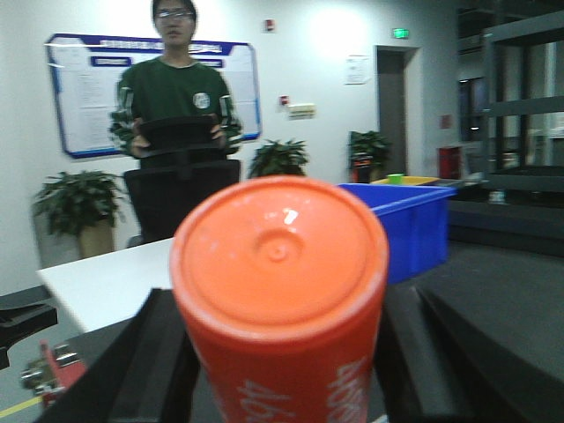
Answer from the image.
Estimate how far from the lens the surface at <109, 270> is. Measure in meters. Roughly is fine. Use a full sentence.
Along the camera's viewing axis, the surface at <109, 270> is 1.21m out.
What's the camera depth reading for the surface at <74, 28>, in meters? Roughly is fine. Tell me briefly.
The surface at <74, 28> lies at roughly 3.10m from the camera.
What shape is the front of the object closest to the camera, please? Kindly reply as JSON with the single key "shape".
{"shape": "round"}
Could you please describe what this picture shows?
A blurry orange-red object with a rounded front fills the foreground, while behind it a person in a dark green top stands behind a black chair in a room with a white table, potted plants, a blue bin and a board on the wall.
Between the point located at <279, 256> and the blue bin located at <414, 233>, which is further from where the shot was taken? Use a full sentence.
Comparing the point located at <279, 256> and the blue bin located at <414, 233>, the more distant object is the blue bin.
the depth at the surface at <110, 384>, in meters? Roughly is fine. Use a full sentence.
By my estimate, the surface at <110, 384> is 0.08m from the camera.
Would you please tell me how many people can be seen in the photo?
There is one person in the photo.
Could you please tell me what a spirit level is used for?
A spirit level is used to check whether a surface is perfectly horizontal or vertical.
